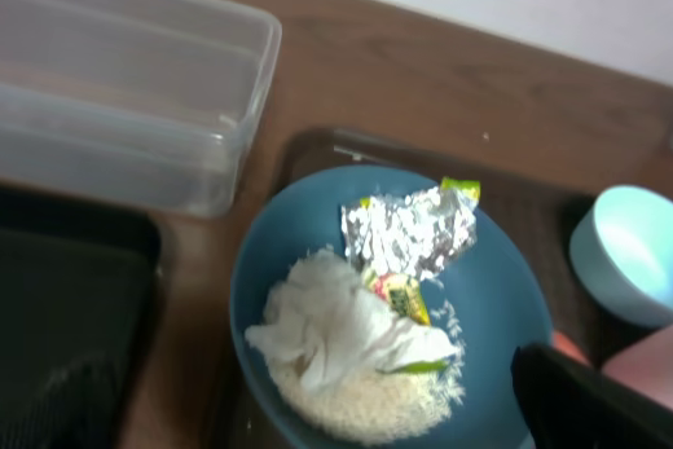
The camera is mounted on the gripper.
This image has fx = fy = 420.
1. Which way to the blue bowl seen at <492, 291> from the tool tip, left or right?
right
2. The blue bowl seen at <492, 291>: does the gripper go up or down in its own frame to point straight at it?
down
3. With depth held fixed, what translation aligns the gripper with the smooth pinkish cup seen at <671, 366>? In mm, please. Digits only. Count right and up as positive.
(+208, -113)
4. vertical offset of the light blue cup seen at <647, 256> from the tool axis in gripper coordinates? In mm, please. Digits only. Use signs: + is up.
-121
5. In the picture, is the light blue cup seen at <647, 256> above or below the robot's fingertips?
above
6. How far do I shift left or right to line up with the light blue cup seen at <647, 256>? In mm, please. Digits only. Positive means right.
+293
